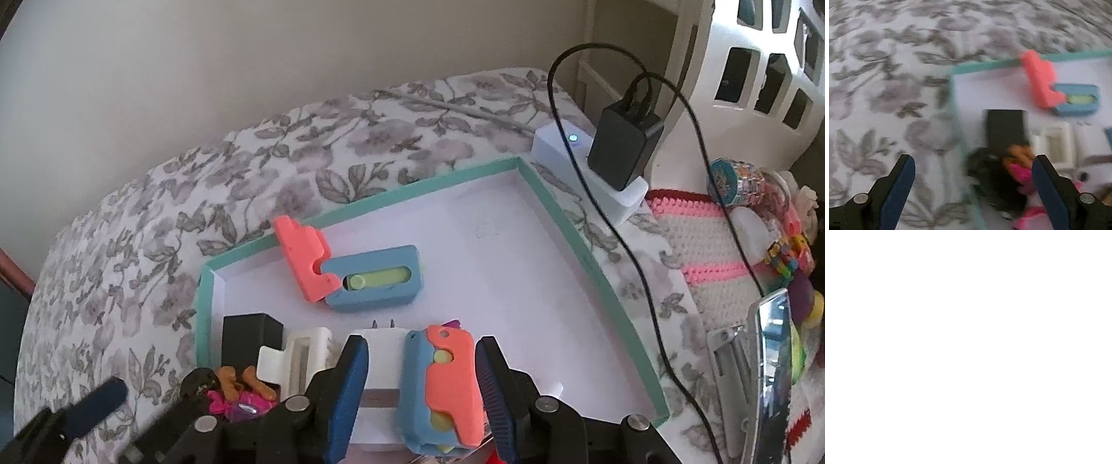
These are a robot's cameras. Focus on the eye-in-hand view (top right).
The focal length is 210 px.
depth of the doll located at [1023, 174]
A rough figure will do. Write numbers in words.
Fifteen centimetres

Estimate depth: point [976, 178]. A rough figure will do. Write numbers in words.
Sixteen centimetres

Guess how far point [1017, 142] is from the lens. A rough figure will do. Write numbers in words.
Nineteen centimetres

